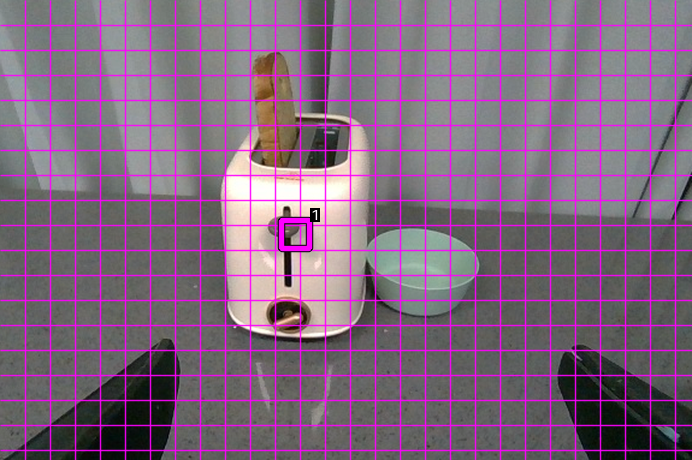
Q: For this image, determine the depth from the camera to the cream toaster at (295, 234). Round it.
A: Roughly 39 centimetres.
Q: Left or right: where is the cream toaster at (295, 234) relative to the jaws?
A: The cream toaster at (295, 234)? left.
